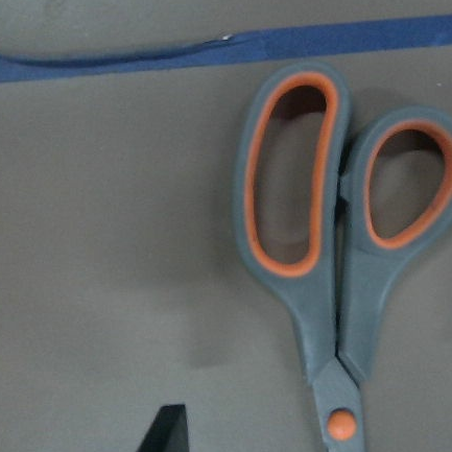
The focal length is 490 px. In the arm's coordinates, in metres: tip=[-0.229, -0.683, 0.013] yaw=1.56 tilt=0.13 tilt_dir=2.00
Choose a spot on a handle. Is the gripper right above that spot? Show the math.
Handle: pixel (303, 284)
Spot straight below the gripper: (320, 406)
Error right in the picture ≈ -0.006 m
Error up in the picture ≈ 0.043 m
Picture right, in the arm's axes = (cos(yaw), sin(yaw)) = (cos(1.56), sin(1.56)) = (0.011, 1.000)
Picture up, in the arm's axes = (-sin(yaw), cos(yaw)) = (-1.000, 0.011)
Move = error right × picture right + error up × picture up = -0.006 × (0.011, 1.000) + 0.043 × (-1.000, 0.011) = (-0.043, -0.006) m
New position = tip + move = (-0.229, -0.683) + (-0.043, -0.006) = (-0.272, -0.689) m
Distance to move = √((-0.043)² + (-0.006)²) = 0.043 m
Lined up (within 0.02 m)? 0.043 ≥ 0.02, so no
